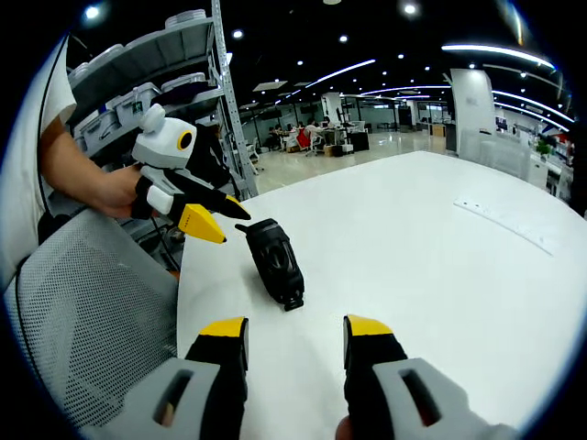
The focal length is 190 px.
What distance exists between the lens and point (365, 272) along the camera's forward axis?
24.3 centimetres

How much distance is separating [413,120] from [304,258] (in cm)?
718.5

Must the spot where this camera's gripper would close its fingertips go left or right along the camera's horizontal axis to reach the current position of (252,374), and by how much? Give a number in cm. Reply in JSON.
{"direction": "left", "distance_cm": 4.7}

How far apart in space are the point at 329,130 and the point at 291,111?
194.5 centimetres

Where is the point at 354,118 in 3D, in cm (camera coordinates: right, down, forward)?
(187.4, -349.4, 537.9)

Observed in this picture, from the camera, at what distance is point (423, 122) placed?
484.9 centimetres

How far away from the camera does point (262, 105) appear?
531.2cm

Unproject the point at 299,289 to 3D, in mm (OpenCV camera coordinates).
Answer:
(3, 76, 225)

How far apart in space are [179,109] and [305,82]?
18.192 feet

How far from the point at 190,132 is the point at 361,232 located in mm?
308

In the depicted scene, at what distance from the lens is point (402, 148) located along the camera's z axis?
12.744 feet

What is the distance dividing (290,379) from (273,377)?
1.6cm

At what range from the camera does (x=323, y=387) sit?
0.126 m

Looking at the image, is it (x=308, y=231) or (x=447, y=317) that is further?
(x=308, y=231)

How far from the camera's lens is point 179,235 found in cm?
138.8

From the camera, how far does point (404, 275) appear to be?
0.220m

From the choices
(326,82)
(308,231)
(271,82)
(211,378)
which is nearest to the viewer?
(211,378)

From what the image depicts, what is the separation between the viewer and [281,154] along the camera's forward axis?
18.722ft

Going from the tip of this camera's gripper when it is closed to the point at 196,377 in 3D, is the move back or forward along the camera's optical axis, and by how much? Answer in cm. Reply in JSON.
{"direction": "back", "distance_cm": 8.0}

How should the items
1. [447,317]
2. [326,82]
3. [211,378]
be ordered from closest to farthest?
[211,378]
[447,317]
[326,82]

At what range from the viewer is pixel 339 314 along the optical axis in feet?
0.642

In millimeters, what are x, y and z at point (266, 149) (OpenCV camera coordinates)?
(-986, -2508, 5939)

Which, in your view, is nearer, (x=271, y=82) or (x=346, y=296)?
(x=346, y=296)

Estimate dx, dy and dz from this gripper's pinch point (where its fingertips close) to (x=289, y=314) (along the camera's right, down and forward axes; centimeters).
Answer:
(-1.2, 4.1, 8.3)

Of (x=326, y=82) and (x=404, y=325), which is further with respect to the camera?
(x=326, y=82)

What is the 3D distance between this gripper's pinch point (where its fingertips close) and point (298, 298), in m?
0.095

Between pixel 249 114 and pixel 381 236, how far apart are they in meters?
6.450
